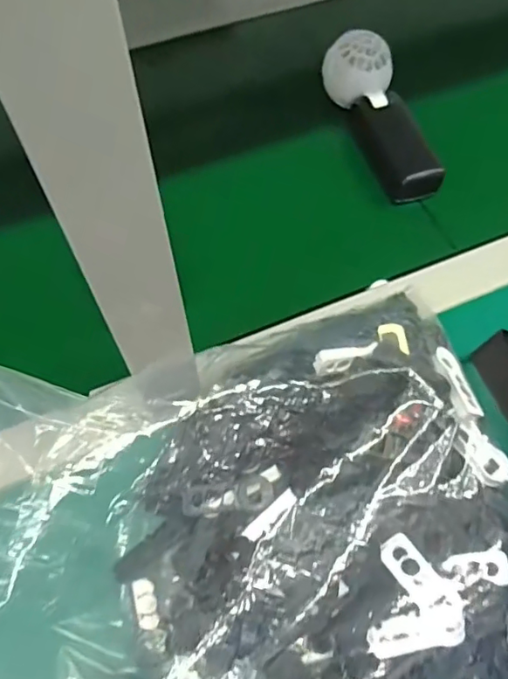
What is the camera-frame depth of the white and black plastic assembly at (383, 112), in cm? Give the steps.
Edges: (342, 34), (417, 201)
Real size across the view ~ 16.3 cm
Size in pixels = sqrt((417 - 342)**2 + (201 - 34)**2) = 183 px
Focal length ~ 550 px
Distance from the camera = focal length * real size / size in pixels = 550 * 16.3 / 183 = 49.0 cm
